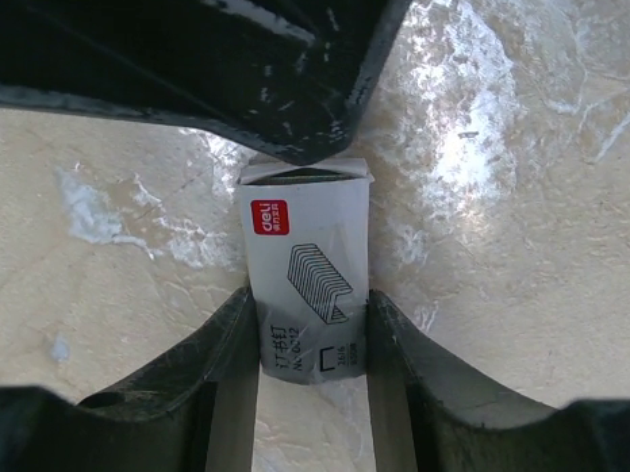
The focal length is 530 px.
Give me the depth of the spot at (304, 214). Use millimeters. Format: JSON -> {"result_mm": 122}
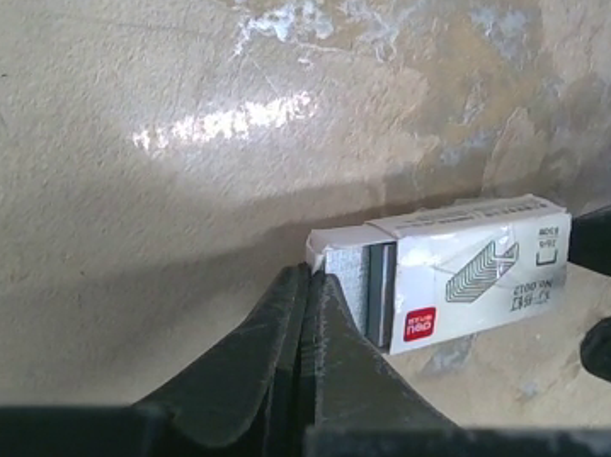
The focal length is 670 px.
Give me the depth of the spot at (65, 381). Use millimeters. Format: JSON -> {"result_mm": 151}
